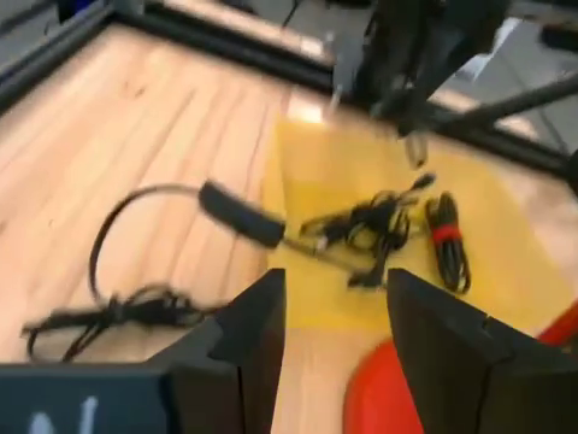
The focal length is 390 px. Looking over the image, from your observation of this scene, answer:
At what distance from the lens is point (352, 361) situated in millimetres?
291

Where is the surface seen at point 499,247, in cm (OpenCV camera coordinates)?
(22.5, 3.3, 40.6)

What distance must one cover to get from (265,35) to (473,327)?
0.632 m

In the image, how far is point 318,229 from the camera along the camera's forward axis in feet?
1.186

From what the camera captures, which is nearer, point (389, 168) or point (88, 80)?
point (88, 80)

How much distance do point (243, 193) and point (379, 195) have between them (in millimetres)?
154

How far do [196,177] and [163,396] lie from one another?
1.147ft

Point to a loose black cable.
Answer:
(130,312)

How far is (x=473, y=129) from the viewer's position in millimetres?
571

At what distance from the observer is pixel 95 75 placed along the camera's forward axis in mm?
432

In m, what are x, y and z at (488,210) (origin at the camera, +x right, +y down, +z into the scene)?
(0.224, -0.007, 0.428)

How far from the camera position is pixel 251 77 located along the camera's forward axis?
0.534 m

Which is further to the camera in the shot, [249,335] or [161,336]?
[161,336]

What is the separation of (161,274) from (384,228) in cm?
21.1

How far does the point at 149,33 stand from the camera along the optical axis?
526 millimetres

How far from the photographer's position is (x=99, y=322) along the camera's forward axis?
0.233m

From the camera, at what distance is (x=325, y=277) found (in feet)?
1.107

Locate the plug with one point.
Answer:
[414,147]
